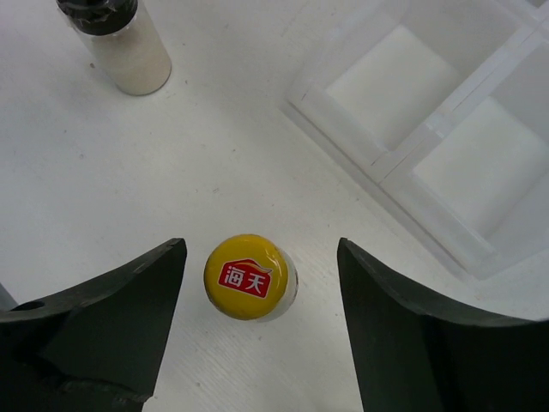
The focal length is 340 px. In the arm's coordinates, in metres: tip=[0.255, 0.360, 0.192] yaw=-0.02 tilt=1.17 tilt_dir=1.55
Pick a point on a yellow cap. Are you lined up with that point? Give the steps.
Yellow cap: at (246, 268)
Going straight down, the gripper lands at: (260, 248)
Gap right in the picture ≈ -0.004 m
Gap up in the picture ≈ -0.011 m
Picture right, in the arm's axes = (cos(yaw), sin(yaw)) = (cos(-0.02), sin(-0.02)) = (1.000, -0.020)
Picture up, in the arm's axes = (-sin(yaw), cos(yaw)) = (0.020, 1.000)
Move = gap right × picture right + gap up × picture up = -0.004 × (1.000, -0.020) + (-0.011) × (0.020, 1.000) = (-0.004, -0.011) m
Target = tip + move = (0.255, 0.360) + (-0.004, -0.011) = (0.251, 0.349) m
Distance to move = √((-0.004)² + (-0.011)²) = 0.012 m
Lined up (within 0.02 m)? 0.012 < 0.02, so yes
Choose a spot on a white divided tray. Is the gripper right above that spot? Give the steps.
White divided tray: at (427, 90)
Going straight down, the gripper lands at: (260, 248)
Gap right in the picture ≈ 0.166 m
Gap up in the picture ≈ 0.195 m
Picture right, in the arm's axes = (cos(yaw), sin(yaw)) = (cos(-0.02), sin(-0.02)) = (1.000, -0.020)
Picture up, in the arm's axes = (-sin(yaw), cos(yaw)) = (0.020, 1.000)
Move = gap right × picture right + gap up × picture up = 0.166 × (1.000, -0.020) + 0.195 × (0.020, 1.000) = (0.170, 0.192) m
Target = tip + move = (0.255, 0.360) + (0.170, 0.192) = (0.425, 0.552) m
Distance to move = √(0.170² + 0.192²) = 0.256 m
Lined up (within 0.02 m)? 0.256 ≥ 0.02, so no
